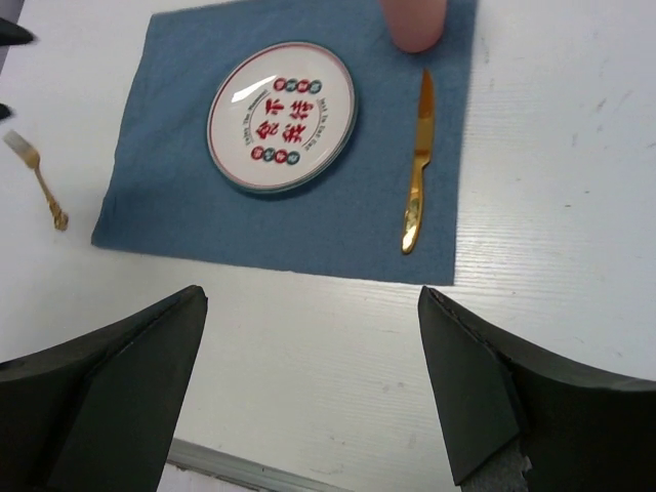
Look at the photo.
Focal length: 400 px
The white plate at [281, 120] appears at a camera distance of 0.499 meters.
The blue cloth at [169, 205] lies roughly 0.435 meters from the fingertips.
Measured at the fingertips, my distance to the cup at [415, 21] is 0.388 meters.
The sideways correction needed to align the end effector with the white plate at [281, 120] is 0.055 meters to the left.
